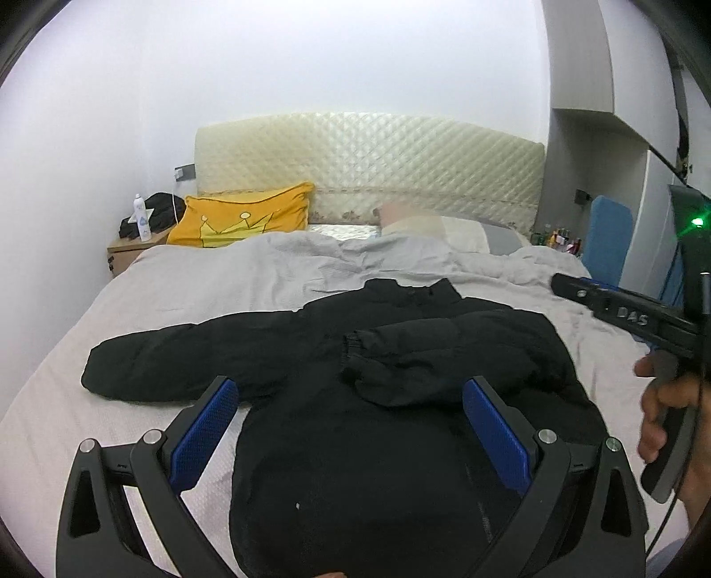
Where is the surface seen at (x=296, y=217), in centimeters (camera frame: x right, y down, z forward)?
(-21.7, -32.5, 106.0)

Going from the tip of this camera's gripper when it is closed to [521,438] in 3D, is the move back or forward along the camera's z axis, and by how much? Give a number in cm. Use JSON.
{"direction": "back", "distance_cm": 6.5}

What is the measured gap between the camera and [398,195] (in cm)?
118.2

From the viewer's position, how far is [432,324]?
0.444 meters

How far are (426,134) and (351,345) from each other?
1075 millimetres

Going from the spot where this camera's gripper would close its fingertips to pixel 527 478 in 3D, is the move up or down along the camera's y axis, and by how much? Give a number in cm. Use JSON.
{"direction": "down", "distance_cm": 1.8}

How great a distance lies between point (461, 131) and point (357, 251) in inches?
32.77

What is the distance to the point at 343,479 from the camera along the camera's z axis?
0.876 ft

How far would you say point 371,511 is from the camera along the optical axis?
0.226 metres

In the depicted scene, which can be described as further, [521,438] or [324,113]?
[324,113]

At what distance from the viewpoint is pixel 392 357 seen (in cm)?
40.6

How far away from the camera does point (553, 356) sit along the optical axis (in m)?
0.365

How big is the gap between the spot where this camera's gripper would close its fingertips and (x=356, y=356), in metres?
0.270

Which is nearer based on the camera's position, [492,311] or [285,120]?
[492,311]

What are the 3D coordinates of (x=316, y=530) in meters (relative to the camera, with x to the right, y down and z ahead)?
(-0.035, 0.245, 0.210)

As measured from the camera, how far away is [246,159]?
3.623 feet

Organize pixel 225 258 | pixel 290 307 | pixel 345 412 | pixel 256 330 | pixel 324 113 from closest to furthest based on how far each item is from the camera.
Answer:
pixel 345 412
pixel 256 330
pixel 290 307
pixel 225 258
pixel 324 113

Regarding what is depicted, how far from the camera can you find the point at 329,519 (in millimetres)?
222

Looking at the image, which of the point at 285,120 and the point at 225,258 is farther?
the point at 285,120

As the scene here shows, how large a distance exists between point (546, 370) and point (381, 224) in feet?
2.847

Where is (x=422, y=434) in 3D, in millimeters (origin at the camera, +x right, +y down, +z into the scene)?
(95, 177, 317)

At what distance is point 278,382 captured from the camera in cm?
39.4

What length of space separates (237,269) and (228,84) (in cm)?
108.3

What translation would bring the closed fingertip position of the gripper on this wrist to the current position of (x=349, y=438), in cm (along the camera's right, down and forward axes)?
(-0.1, 14.5, 18.8)

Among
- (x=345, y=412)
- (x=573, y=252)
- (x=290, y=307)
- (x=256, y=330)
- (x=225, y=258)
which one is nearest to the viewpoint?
(x=345, y=412)

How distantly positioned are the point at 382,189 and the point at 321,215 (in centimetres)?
30.8

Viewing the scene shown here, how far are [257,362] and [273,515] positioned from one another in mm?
234
